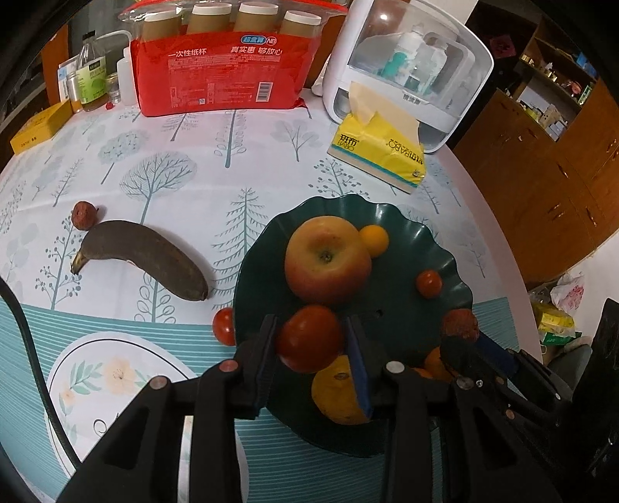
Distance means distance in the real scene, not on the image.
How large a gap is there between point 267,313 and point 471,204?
0.428 m

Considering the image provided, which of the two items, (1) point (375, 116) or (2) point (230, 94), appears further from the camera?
(2) point (230, 94)

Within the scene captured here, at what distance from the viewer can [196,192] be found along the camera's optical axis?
22.5 cm

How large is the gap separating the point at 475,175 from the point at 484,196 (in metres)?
0.202

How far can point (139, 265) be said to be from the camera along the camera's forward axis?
15.4 cm

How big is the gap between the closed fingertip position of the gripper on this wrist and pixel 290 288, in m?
0.051

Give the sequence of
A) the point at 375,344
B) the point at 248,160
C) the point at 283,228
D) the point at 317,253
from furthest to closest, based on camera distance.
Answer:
the point at 248,160 > the point at 283,228 > the point at 317,253 > the point at 375,344

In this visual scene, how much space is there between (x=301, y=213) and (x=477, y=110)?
6.957 feet

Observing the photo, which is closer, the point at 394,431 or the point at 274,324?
the point at 394,431

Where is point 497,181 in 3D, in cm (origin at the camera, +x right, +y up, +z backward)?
(140.0, 59.6, -126.7)

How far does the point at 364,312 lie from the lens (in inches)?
7.92

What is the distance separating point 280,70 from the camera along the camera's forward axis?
0.891ft

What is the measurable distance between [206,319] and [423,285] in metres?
0.200

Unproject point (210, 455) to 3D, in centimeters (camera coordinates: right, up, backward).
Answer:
(-2.4, -4.8, -4.1)

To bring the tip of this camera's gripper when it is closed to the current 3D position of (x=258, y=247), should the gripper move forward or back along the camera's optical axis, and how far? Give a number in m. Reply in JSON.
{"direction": "forward", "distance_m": 0.054}

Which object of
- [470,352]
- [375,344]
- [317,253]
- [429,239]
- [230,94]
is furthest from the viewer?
[230,94]

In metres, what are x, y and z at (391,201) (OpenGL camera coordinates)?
(0.111, 0.080, -0.295)

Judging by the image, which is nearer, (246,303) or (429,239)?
(246,303)

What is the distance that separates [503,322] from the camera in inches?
9.96

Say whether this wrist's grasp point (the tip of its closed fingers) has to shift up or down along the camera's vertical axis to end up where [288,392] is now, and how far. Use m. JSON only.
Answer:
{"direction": "down", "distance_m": 0.054}

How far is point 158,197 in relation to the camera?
210mm

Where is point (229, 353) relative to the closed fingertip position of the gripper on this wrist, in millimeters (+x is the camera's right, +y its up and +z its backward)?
(-59, -34, -33)

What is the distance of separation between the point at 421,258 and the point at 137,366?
29.3cm

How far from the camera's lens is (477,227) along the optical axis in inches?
13.38

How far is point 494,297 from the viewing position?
270 millimetres

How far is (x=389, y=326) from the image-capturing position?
0.200 meters

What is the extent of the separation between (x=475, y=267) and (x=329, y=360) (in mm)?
296
